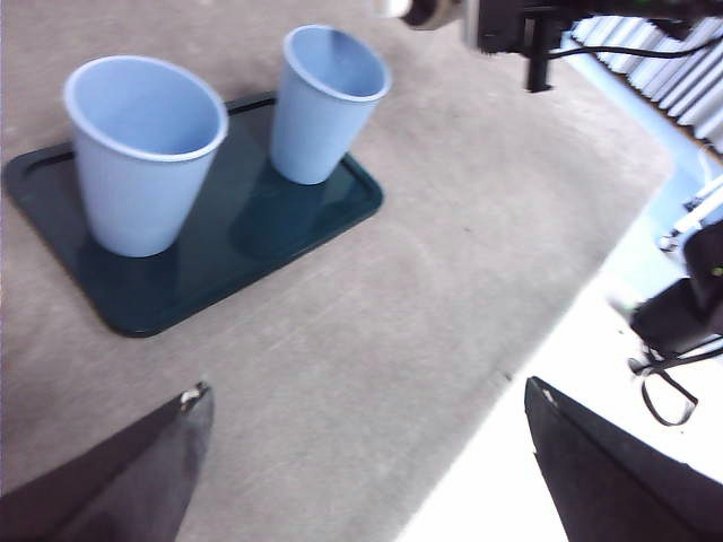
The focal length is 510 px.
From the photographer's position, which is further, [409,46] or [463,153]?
[409,46]

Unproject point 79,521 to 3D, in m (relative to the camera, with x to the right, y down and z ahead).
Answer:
(-0.043, 0.037, 0.075)

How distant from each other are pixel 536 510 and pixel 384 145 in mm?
366

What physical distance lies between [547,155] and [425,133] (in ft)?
0.621

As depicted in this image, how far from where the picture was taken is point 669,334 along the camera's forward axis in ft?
1.649

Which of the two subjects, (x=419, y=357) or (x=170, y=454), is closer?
(x=170, y=454)

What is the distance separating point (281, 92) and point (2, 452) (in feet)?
0.969

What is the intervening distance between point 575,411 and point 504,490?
0.992 feet

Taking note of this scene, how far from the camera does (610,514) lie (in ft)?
0.282

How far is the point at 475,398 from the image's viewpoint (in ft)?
1.328

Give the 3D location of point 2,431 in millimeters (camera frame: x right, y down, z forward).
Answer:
(-192, 84, 268)

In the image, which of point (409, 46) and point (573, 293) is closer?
point (573, 293)

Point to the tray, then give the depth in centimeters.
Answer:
[226,243], 38.5 centimeters

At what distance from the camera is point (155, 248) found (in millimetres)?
348

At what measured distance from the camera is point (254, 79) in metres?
0.511

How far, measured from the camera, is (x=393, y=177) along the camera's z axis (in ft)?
1.698

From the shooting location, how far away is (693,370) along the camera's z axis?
53.7cm

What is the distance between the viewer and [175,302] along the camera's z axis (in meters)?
0.343
